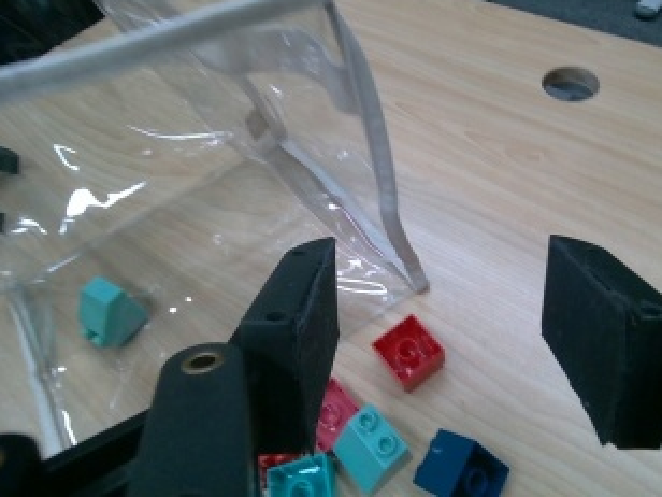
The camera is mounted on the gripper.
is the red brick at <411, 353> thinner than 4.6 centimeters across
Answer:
yes
